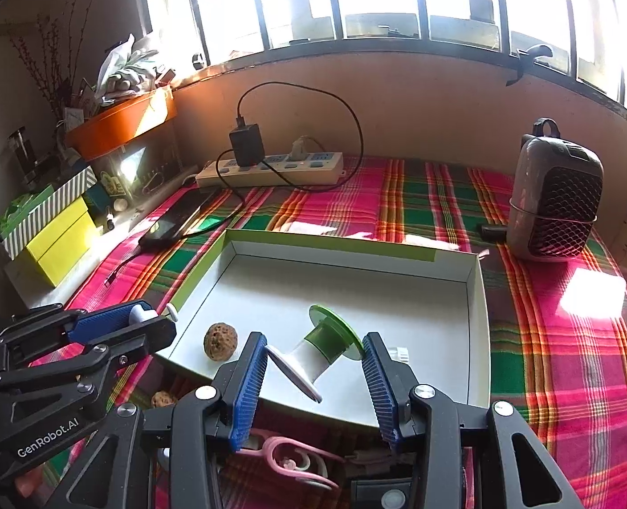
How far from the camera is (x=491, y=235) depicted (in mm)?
264

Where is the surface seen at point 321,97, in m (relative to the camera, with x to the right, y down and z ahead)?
(0.015, -0.279, 0.427)

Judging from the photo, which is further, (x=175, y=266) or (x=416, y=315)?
(x=175, y=266)

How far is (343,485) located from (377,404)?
0.090 meters

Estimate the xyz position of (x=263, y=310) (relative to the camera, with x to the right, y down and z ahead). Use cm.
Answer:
(-4.3, 4.8, 23.0)

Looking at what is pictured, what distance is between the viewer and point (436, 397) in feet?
0.231

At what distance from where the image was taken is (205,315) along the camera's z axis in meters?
0.233

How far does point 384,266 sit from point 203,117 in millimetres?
512

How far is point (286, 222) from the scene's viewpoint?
1.070ft

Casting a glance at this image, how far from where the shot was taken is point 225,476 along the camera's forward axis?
127mm

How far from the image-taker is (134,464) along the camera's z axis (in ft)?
0.140

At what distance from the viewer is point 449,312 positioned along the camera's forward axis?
0.200 meters

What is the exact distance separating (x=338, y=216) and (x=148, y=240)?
0.259m

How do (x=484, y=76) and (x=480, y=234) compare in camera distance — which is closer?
(x=480, y=234)

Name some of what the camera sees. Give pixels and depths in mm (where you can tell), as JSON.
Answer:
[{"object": "small heater", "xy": [554, 194]}, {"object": "walnut", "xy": [220, 347], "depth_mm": 182}, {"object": "pink toy", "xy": [291, 459], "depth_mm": 115}]

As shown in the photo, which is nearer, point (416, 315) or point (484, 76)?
point (416, 315)

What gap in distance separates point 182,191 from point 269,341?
0.399 meters

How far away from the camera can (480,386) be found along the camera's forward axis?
133 mm
